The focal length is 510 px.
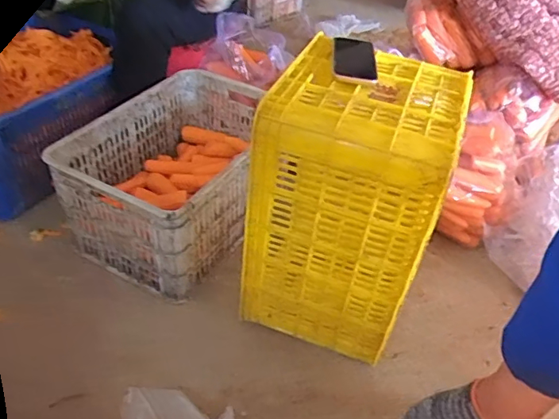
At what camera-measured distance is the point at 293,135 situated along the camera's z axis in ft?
2.52

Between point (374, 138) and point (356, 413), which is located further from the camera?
point (356, 413)

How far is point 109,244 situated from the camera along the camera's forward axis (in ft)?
3.85

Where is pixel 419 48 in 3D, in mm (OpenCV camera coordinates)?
(430, -496, 1562)

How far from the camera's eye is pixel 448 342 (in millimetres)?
1107

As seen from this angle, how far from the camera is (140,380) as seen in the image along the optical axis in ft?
3.24

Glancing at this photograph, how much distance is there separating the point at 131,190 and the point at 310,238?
2.014ft

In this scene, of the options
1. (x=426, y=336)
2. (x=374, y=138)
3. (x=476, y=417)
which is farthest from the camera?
(x=426, y=336)

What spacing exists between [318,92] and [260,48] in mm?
1087

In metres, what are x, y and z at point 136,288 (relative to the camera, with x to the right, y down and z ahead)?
(-0.337, 0.187, 1.203)

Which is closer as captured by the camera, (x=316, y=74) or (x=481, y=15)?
(x=316, y=74)

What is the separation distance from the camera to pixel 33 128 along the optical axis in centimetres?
133.7

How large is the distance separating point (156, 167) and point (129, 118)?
5.63 inches

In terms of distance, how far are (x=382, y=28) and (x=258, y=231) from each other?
202.8cm

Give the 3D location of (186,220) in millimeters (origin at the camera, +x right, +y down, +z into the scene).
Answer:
(-186, 21, 1016)

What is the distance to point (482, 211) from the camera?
4.059 feet

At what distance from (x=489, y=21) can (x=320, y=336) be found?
3.267 ft

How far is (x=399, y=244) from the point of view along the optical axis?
808 mm

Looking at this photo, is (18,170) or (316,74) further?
(18,170)

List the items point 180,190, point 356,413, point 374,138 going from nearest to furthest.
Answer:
point 374,138
point 356,413
point 180,190

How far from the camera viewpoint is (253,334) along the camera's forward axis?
1097mm

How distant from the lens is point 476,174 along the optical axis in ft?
3.80

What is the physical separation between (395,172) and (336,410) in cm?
50.7
